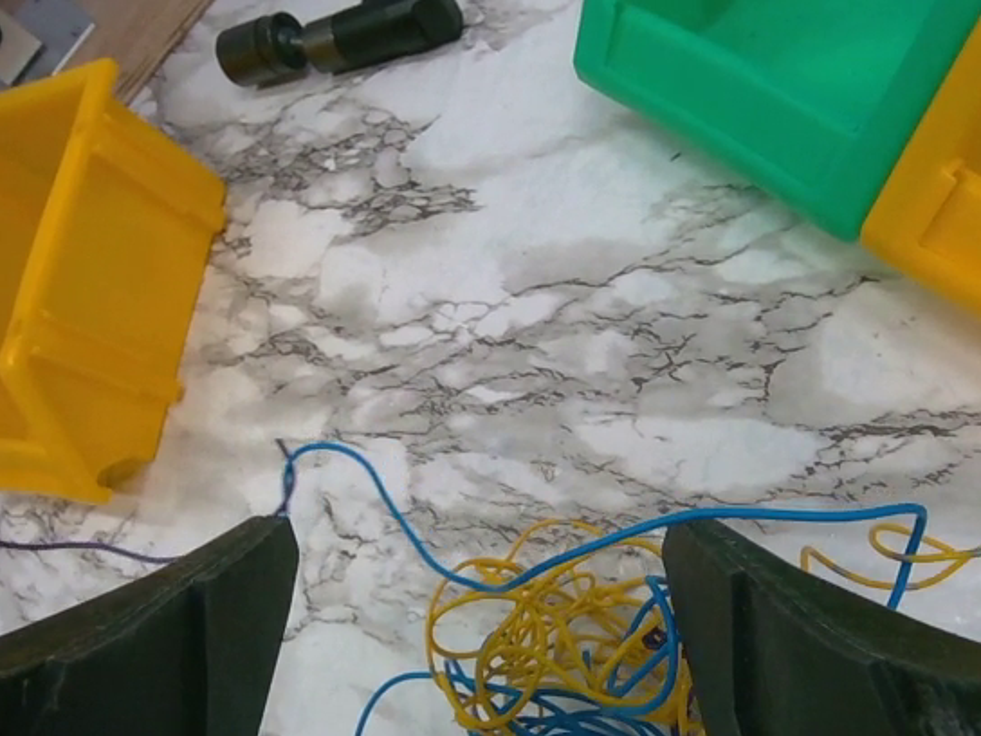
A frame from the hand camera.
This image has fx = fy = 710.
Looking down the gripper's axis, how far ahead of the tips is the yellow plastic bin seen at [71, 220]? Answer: 0.163 m
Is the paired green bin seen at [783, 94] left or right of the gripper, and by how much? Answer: 0.085 m right
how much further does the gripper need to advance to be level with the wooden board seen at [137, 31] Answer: 0.379 m
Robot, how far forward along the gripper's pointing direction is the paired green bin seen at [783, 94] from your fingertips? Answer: 0.118 m
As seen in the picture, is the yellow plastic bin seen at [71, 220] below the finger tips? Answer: no
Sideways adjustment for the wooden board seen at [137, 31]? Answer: 0.213 m left
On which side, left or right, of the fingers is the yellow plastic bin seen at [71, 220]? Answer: left
